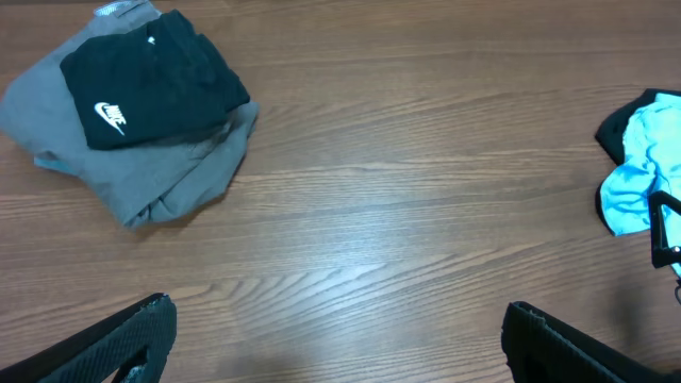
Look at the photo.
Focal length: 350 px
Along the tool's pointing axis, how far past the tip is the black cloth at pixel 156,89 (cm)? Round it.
The black cloth at pixel 156,89: 37 cm.
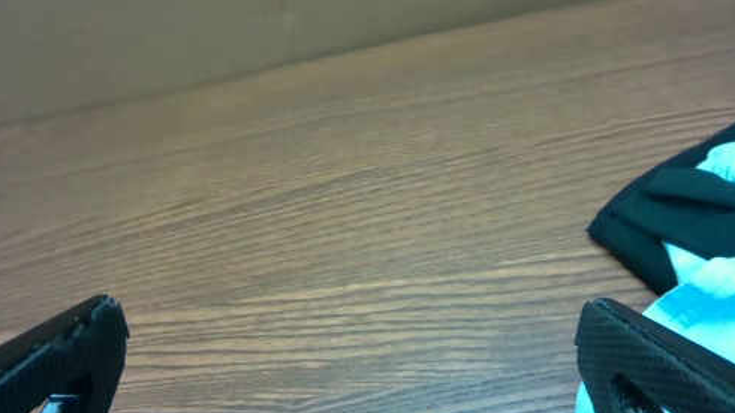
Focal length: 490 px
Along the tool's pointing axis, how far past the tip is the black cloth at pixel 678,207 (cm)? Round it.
The black cloth at pixel 678,207: 17 cm.
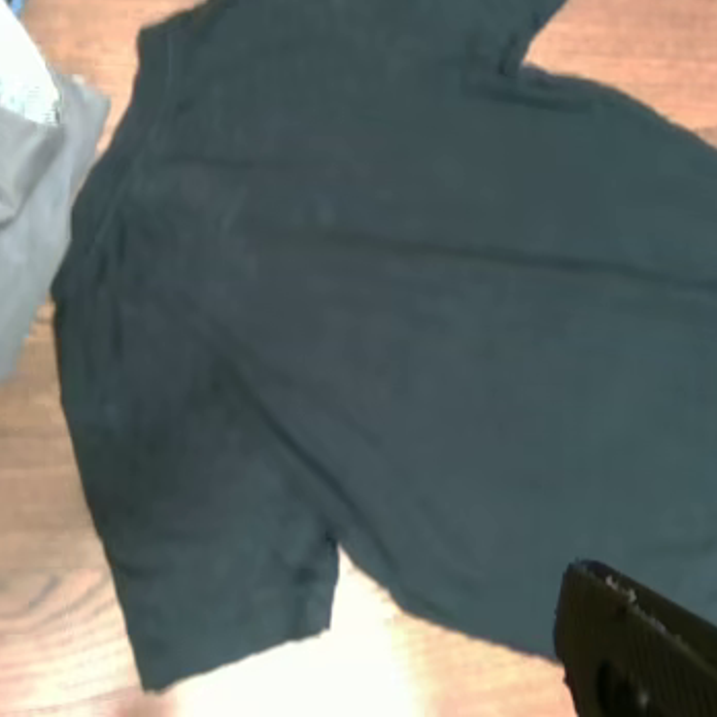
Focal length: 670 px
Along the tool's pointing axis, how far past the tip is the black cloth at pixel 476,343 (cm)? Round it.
The black cloth at pixel 476,343: 32 cm.
